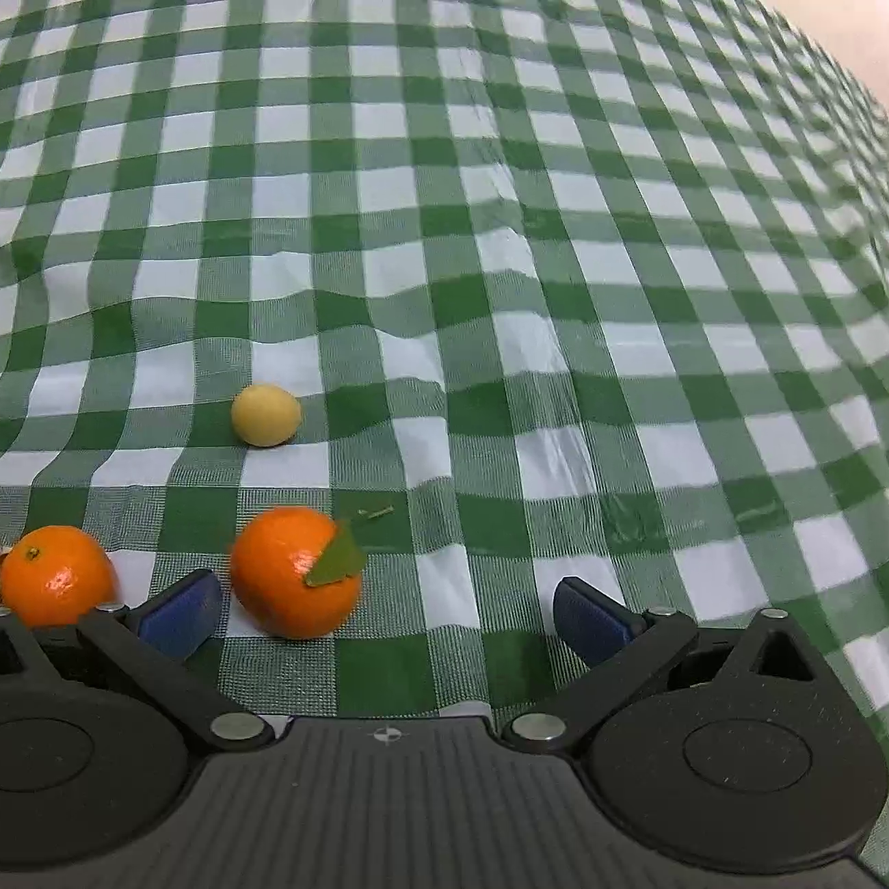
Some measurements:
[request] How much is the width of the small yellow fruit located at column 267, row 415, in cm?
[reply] 2.8 centimeters
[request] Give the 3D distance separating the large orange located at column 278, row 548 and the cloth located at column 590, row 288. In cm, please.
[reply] 20.3 centimeters
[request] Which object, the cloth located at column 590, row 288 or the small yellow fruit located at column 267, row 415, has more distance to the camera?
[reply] the cloth
